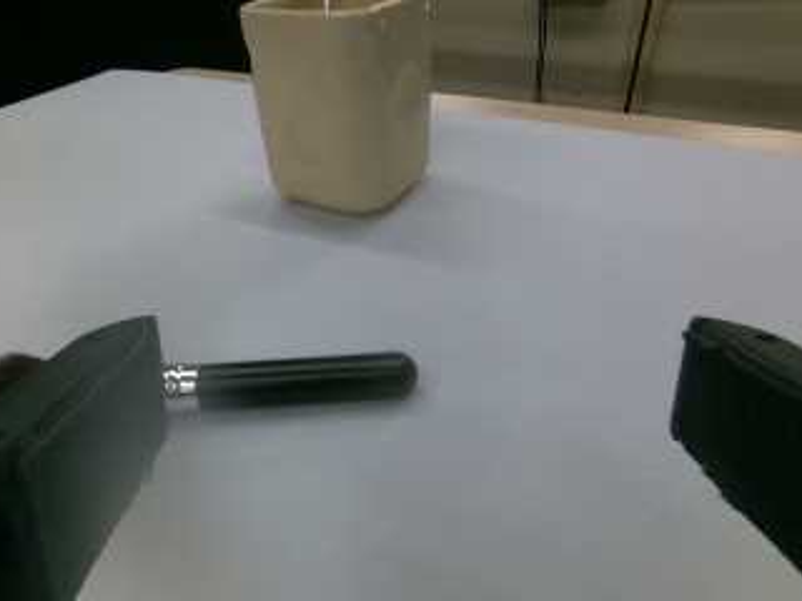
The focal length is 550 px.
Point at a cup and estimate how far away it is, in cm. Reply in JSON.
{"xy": [339, 51], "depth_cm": 25.4}
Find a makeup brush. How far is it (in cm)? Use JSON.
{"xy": [309, 381], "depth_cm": 19.6}
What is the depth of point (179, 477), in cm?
18.2
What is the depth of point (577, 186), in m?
0.33
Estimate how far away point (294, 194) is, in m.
0.32
